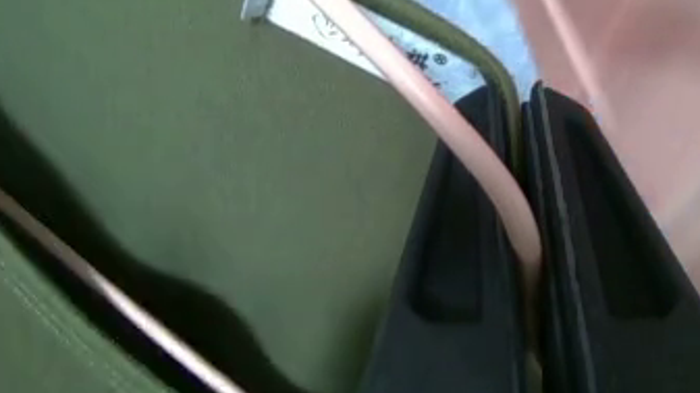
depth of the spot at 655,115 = 618 mm
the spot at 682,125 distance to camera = 611 mm
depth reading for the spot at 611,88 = 615 mm
